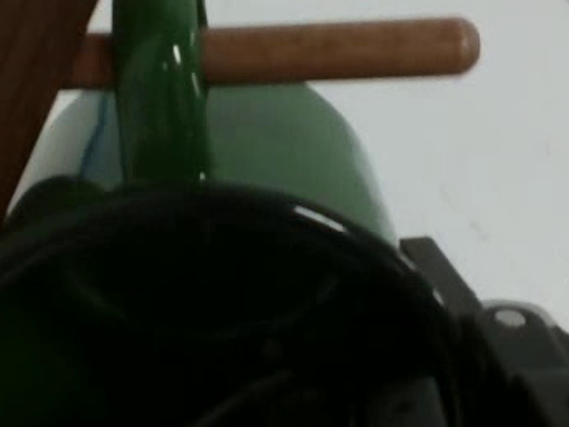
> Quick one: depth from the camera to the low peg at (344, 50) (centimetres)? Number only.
14.9
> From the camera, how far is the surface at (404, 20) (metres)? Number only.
0.150
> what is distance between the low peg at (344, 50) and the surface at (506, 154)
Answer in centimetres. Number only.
32.8
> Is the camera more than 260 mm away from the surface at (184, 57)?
No
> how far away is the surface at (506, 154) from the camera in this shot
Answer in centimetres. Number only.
46.4
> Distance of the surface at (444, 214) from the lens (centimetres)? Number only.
41.4
